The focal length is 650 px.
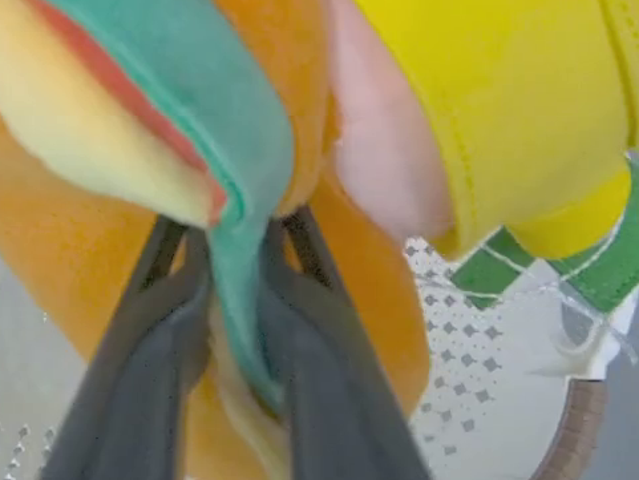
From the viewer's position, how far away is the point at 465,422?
0.915 feet

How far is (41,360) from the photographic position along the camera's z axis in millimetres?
335

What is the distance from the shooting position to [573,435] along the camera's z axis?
243 mm

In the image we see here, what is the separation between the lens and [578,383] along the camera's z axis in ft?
0.84

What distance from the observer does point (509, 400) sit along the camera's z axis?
273 millimetres
